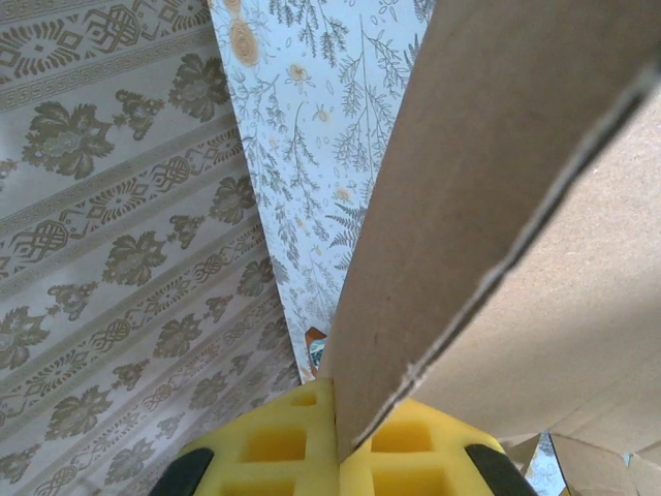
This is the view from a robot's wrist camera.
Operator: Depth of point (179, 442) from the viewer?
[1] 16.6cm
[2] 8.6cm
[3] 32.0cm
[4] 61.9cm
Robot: 4
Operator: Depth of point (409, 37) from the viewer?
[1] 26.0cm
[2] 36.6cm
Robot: 1
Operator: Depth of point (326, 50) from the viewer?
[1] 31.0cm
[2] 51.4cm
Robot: 1
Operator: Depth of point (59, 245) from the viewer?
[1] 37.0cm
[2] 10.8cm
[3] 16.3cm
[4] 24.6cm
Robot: 1
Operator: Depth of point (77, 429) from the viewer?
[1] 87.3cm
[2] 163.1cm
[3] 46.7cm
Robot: 3
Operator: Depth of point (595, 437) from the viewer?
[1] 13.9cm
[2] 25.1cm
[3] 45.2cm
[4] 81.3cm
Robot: 2
